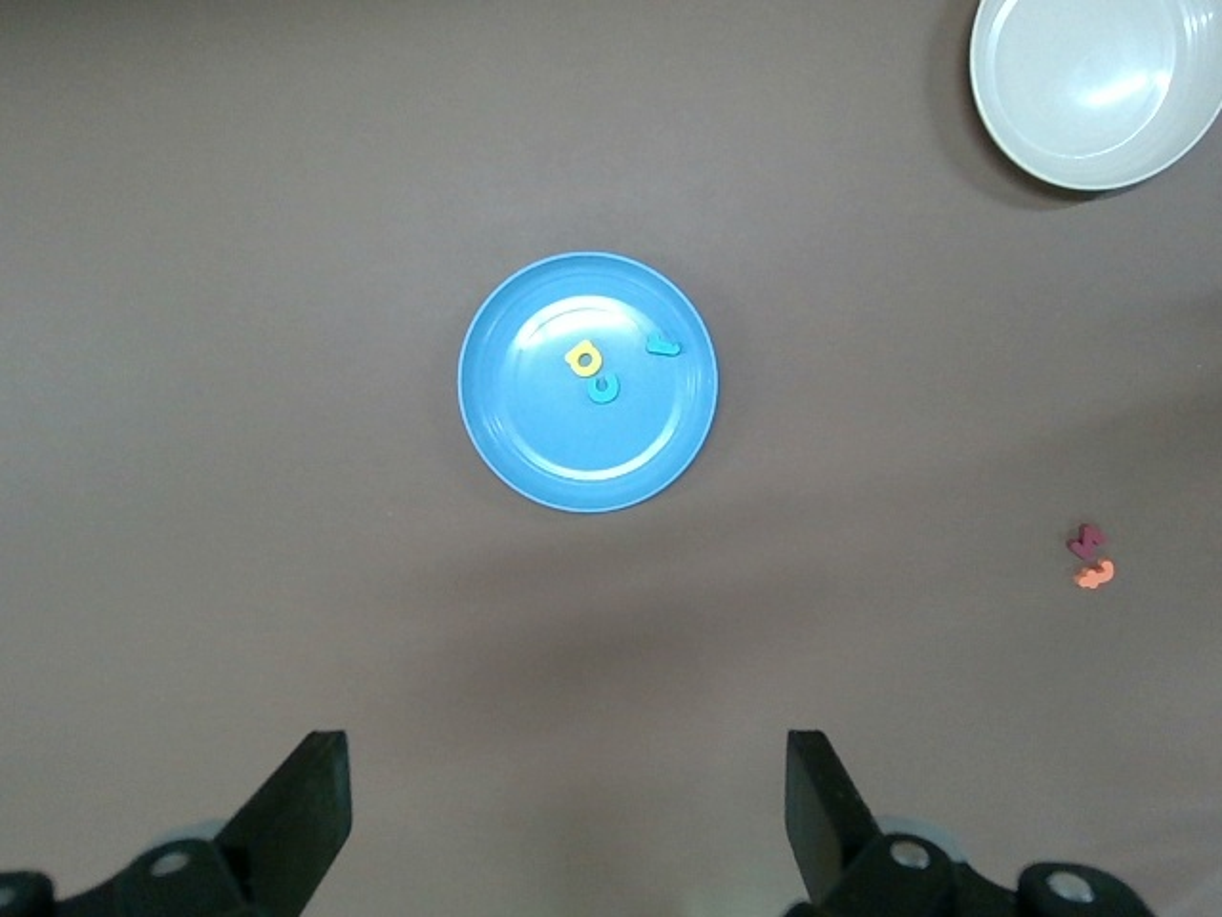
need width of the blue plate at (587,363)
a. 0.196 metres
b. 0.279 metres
a
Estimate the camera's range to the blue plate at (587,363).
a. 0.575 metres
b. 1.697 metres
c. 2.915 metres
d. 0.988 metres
a
